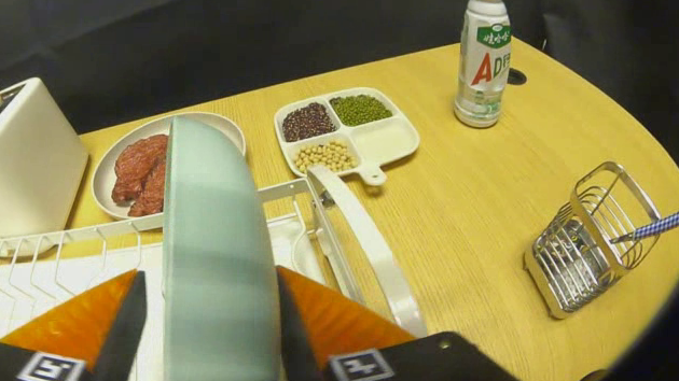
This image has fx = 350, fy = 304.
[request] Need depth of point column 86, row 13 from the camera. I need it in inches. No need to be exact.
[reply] About 16 inches from the camera.
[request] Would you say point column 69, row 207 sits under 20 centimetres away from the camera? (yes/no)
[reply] no
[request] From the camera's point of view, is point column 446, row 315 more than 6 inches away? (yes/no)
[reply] yes
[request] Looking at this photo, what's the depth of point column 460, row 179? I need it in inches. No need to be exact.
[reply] Approximately 15 inches.
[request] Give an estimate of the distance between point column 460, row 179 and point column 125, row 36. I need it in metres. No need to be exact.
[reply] Approximately 0.59 metres.
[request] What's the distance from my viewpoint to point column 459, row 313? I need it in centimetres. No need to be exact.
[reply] About 27 centimetres from the camera.
